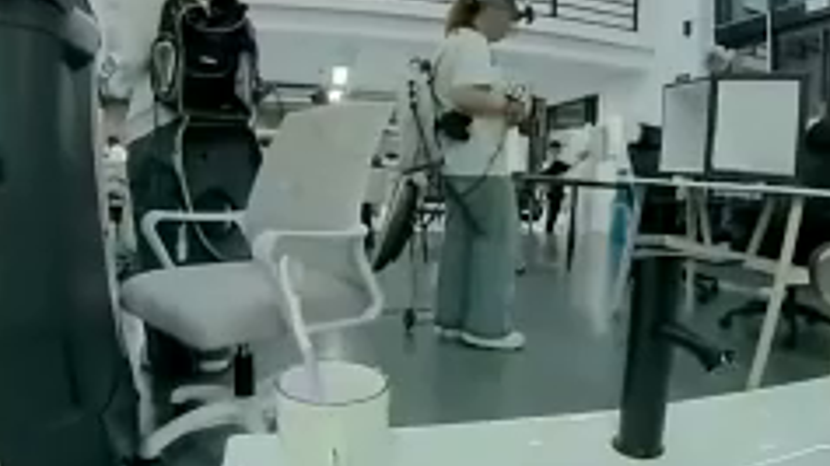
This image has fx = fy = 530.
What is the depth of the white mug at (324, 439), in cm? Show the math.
Physical size ≈ 6.9 cm
Edge pixels: (278, 439), (386, 439)
Size in pixels = 386 - 278 = 108 px
Depth = focal length × physical size / size in pixels = 530 × 6.9 / 108 = 33.9 cm
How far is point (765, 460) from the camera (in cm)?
40.9
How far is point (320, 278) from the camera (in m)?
1.185
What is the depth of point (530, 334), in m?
2.512
